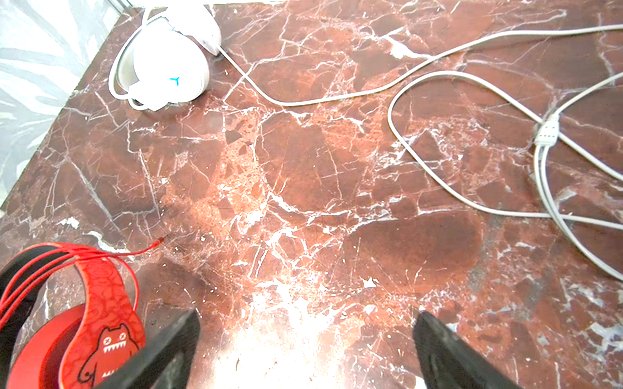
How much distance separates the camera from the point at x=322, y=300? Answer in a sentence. Its depth is about 23.9 centimetres.
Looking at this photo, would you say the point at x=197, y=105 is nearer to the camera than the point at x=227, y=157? no
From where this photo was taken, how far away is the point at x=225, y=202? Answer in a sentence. Its depth is about 30.6 centimetres.
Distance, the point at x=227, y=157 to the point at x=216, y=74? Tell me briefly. Somewhere around 16.4 centimetres.
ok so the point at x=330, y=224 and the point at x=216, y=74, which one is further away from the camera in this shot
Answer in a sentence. The point at x=216, y=74 lies farther out.
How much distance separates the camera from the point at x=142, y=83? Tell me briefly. Around 33.0 centimetres.
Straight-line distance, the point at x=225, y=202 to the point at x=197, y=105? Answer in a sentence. My estimate is 18.7 centimetres.
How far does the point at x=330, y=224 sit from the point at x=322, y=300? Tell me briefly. Approximately 7.8 centimetres.
